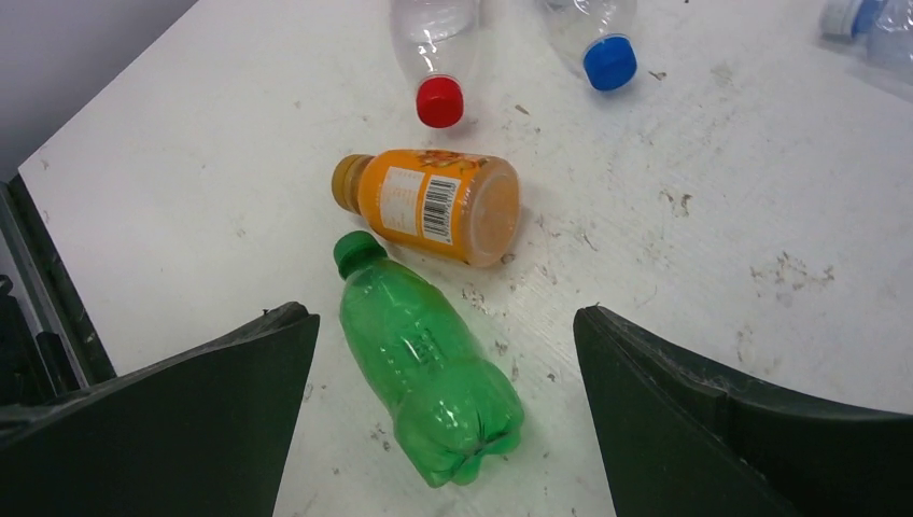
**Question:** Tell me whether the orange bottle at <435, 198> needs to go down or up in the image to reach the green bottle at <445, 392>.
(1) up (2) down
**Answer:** 2

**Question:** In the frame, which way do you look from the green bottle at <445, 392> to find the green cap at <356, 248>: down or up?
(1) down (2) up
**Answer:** 2

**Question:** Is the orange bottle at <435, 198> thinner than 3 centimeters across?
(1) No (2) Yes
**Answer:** 1

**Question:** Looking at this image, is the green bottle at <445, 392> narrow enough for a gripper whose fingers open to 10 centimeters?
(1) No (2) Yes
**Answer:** 2

